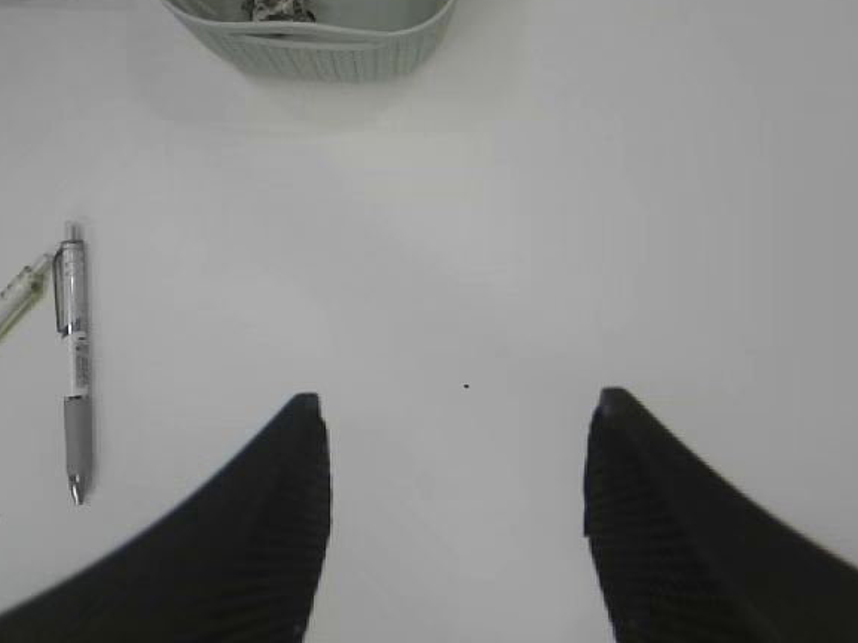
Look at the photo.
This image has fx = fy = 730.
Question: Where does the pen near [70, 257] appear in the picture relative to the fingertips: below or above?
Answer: above

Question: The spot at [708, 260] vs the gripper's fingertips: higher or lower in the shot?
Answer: higher

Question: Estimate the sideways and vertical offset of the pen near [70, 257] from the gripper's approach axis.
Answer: left by 8.0 in, down by 3.6 in

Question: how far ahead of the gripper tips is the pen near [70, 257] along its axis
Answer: 10.6 in

